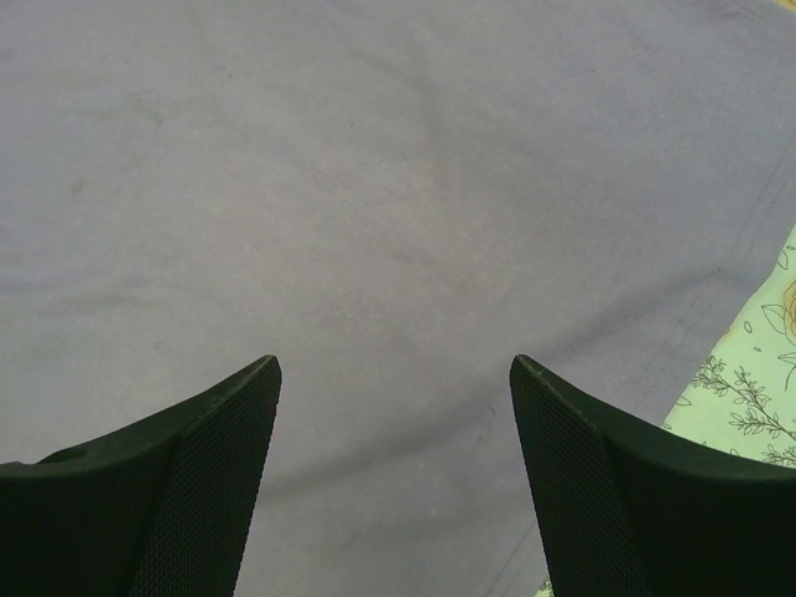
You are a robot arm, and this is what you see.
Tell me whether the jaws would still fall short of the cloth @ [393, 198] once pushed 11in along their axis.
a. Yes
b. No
b
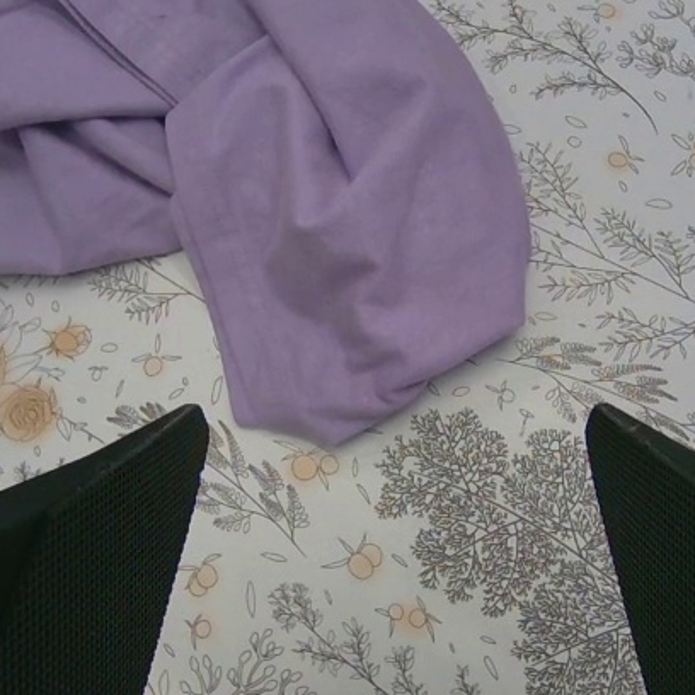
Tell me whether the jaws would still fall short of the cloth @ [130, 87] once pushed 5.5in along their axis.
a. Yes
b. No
a
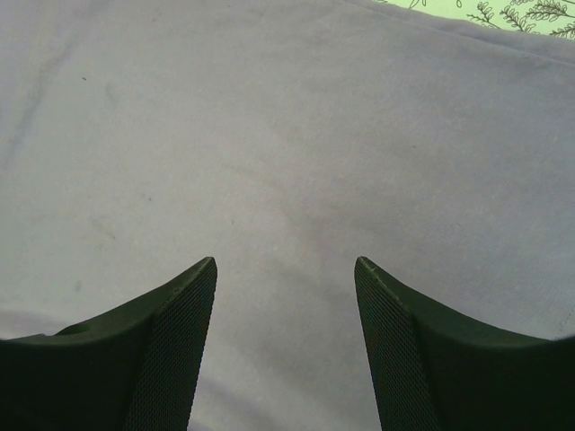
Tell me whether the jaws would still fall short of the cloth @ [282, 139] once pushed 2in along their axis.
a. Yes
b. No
a
